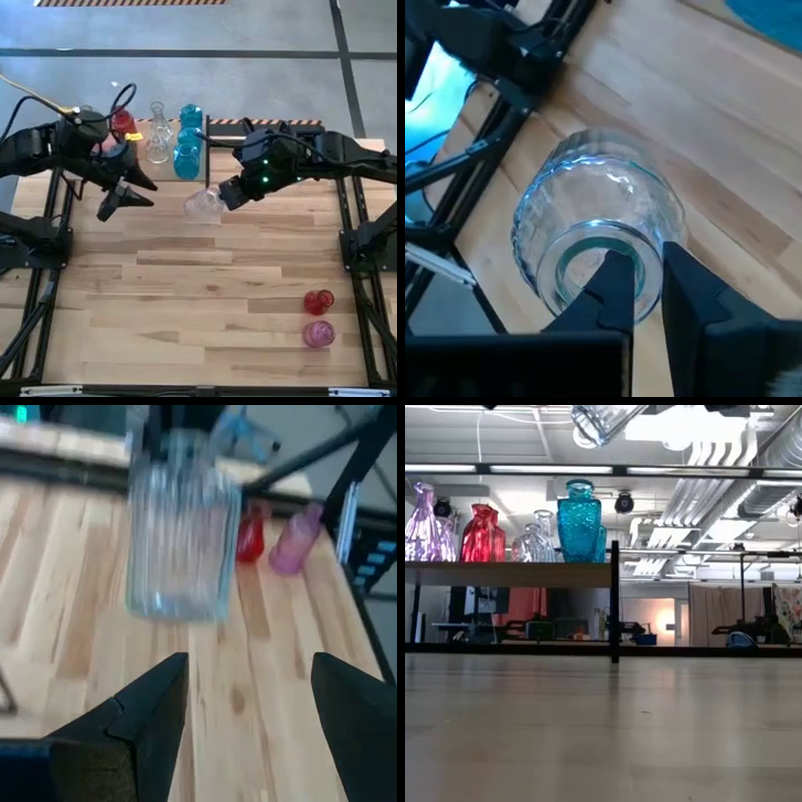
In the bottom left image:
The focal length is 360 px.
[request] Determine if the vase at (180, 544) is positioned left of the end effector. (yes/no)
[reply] yes
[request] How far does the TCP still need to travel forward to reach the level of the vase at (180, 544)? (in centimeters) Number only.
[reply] 8.4
